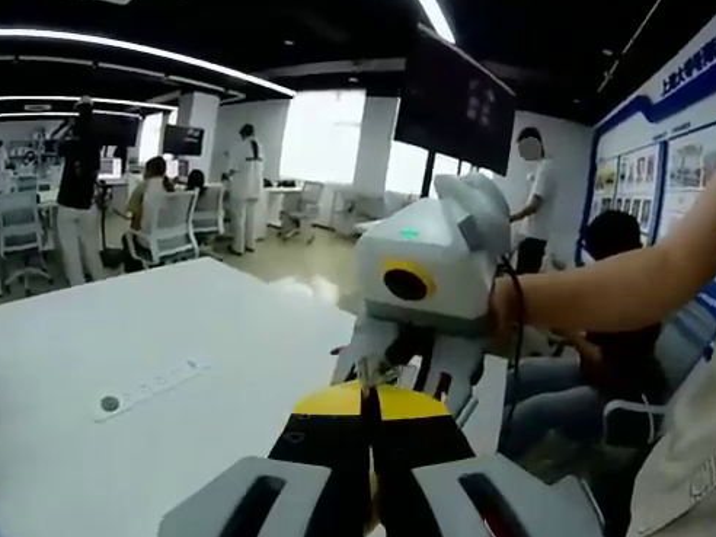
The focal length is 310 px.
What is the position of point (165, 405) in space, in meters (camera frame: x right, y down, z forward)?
(-0.349, 0.257, 0.441)

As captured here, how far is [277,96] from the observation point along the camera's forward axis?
5.441m

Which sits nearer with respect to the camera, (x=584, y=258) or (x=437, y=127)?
(x=437, y=127)

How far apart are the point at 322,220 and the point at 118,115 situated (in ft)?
11.927

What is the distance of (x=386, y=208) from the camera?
471.0cm

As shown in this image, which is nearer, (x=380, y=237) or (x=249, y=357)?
(x=380, y=237)

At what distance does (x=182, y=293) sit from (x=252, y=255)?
300.2 centimetres

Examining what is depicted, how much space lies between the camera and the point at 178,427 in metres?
0.406

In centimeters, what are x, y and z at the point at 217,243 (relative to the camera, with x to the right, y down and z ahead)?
(-193.8, -30.7, 393.4)

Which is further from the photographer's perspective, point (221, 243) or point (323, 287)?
point (221, 243)

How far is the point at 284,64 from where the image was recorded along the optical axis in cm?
407.7

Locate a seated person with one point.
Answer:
[627, 364]

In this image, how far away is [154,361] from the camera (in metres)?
0.542

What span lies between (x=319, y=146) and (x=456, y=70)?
15.968 ft

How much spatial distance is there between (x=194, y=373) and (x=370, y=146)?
16.186 feet

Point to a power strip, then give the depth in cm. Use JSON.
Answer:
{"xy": [147, 386], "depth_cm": 46.8}

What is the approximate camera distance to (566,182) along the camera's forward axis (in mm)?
3665

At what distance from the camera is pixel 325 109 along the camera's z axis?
5.092 meters

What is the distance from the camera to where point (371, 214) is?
4818 mm
